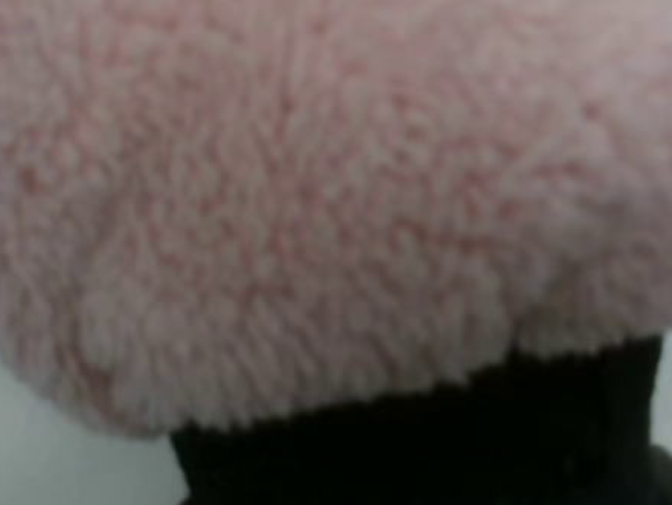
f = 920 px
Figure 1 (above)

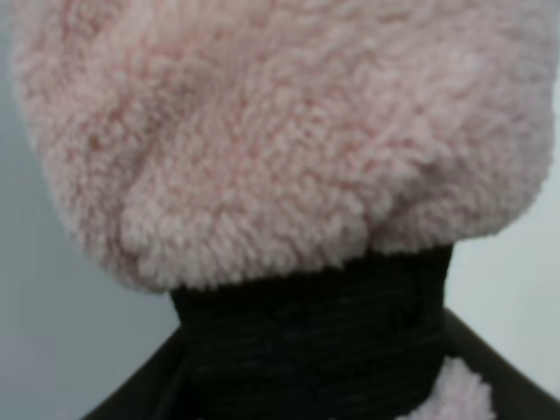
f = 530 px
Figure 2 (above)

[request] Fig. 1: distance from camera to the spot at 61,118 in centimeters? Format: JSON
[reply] {"result_cm": 7.1}
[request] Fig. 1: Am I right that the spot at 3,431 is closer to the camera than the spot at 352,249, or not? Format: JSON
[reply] {"result": false}
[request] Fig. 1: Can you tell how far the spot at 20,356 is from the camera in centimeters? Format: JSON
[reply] {"result_cm": 7.8}
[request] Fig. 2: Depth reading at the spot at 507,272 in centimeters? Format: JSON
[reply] {"result_cm": 35.6}
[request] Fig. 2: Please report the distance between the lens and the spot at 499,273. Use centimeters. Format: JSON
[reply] {"result_cm": 35.9}
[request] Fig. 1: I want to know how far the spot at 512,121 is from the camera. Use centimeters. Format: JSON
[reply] {"result_cm": 6.2}
